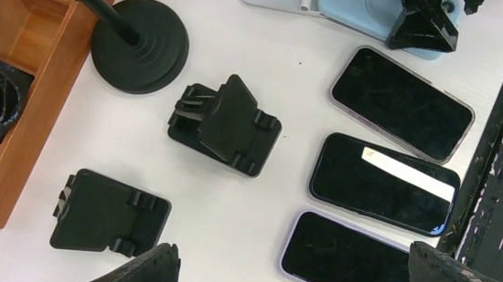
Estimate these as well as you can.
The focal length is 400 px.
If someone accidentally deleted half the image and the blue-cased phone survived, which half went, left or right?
left
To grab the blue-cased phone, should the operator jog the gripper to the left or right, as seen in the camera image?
right
